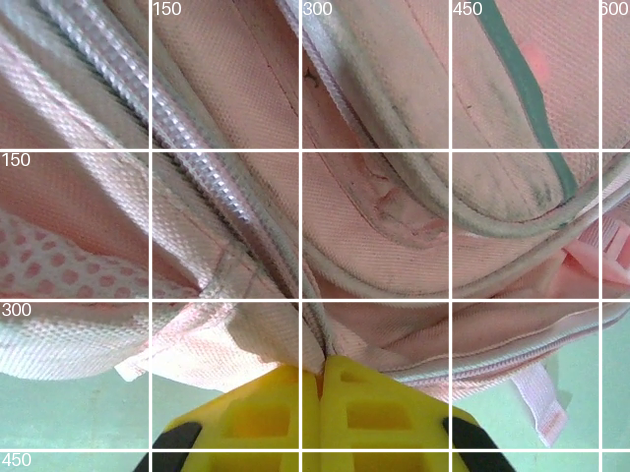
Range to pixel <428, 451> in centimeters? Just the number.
5.7
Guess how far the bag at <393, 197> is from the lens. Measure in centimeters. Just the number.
10.3
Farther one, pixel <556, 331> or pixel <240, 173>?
pixel <556, 331>
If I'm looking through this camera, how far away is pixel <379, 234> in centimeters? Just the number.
10.7
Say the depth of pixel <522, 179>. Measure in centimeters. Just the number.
10.7
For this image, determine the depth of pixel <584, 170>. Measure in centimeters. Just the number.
11.8
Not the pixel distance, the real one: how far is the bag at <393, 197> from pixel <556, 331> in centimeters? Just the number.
8.2
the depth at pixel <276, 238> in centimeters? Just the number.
8.3
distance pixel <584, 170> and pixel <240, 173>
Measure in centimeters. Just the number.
10.6
